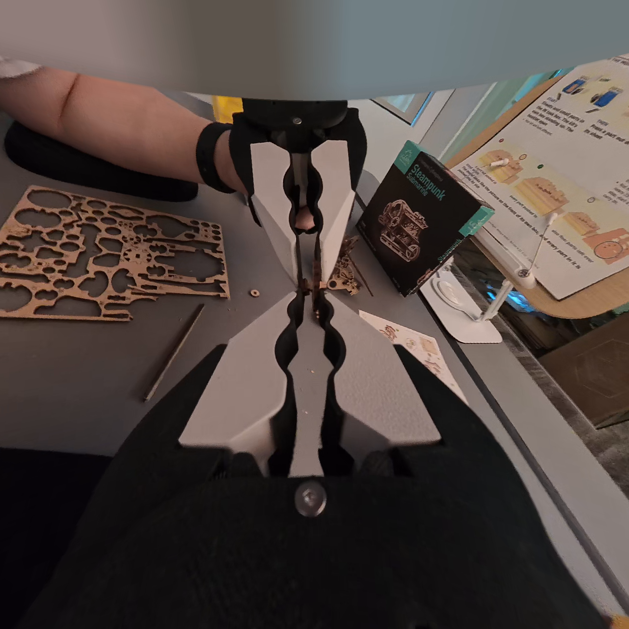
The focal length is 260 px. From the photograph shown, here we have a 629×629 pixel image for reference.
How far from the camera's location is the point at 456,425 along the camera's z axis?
0.221ft

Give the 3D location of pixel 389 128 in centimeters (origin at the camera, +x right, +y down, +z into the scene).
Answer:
(84.0, -207.8, 294.9)

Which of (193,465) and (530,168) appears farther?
(530,168)

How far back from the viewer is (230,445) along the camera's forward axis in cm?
6.3

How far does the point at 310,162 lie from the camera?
171 mm

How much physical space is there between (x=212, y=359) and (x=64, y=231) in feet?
0.88

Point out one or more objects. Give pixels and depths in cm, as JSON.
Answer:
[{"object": "dark box", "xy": [422, 221], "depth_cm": 41.3}, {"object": "cut-out wooden sheet", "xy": [102, 252], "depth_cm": 24.8}, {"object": "part-built model", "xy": [344, 269], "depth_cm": 36.2}, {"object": "thin stick", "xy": [175, 352], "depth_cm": 21.9}]

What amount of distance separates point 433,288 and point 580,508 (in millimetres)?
362

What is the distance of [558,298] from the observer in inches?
12.65

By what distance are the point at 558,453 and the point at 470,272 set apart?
3.12 metres

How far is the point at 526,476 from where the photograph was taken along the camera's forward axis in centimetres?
31.3

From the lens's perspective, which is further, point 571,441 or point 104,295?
point 571,441

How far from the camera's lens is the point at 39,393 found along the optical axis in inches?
6.65

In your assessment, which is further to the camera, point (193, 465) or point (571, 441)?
point (571, 441)

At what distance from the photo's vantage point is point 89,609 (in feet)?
0.13

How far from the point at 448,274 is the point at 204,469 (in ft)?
2.12

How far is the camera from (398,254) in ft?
1.50

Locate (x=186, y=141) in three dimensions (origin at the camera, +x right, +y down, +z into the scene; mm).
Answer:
(-136, -183, 279)
